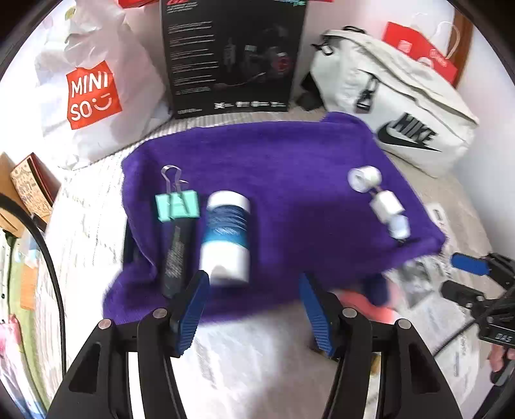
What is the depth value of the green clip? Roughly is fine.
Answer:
roughly 18 cm
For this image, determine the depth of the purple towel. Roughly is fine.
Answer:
roughly 20 cm
